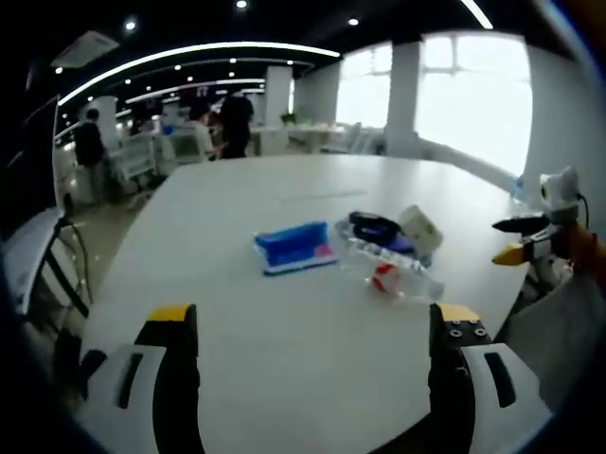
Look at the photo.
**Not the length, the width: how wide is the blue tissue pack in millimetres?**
72 mm

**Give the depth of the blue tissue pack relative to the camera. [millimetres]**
346 mm

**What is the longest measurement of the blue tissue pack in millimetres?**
119 mm

